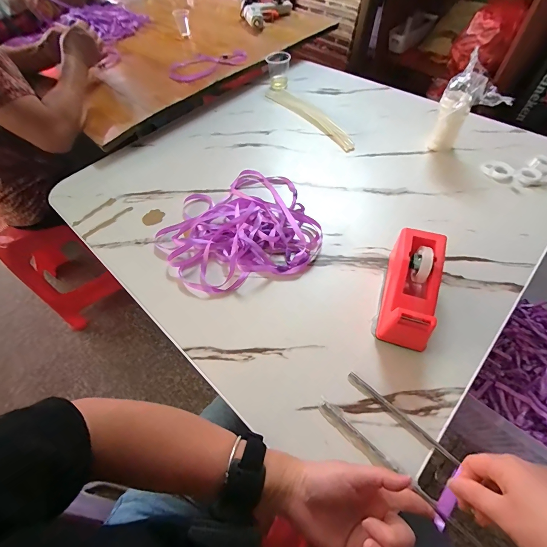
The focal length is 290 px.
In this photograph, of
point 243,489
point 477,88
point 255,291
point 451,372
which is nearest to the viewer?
point 243,489

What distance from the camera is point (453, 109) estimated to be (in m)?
0.526

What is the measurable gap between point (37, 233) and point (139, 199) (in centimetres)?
59.9

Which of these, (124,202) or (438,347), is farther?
(124,202)

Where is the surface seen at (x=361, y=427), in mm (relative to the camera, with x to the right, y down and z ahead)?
(101, 176, 327)

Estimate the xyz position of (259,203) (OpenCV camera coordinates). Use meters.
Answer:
(-0.025, -0.123, 0.505)

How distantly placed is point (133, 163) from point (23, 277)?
703 mm

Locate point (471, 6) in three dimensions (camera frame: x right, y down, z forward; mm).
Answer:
(998, -1344, 1448)

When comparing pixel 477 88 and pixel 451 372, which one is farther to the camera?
pixel 477 88

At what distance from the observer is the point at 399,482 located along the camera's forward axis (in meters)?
0.255

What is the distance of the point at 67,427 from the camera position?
9.48 inches

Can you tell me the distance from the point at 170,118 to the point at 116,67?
40.7 cm

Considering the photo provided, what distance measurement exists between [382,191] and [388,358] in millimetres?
320

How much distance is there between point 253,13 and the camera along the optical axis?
904mm

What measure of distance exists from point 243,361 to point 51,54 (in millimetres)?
1027

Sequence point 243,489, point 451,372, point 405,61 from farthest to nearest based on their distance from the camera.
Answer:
point 405,61
point 451,372
point 243,489

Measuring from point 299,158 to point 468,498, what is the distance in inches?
23.63

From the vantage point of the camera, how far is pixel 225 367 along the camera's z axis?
37.8 cm

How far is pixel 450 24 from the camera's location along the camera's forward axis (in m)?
1.531

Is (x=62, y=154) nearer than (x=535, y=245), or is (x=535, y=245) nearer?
(x=535, y=245)

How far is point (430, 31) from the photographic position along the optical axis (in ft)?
5.259

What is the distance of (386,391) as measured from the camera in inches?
13.74

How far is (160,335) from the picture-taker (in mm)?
1164
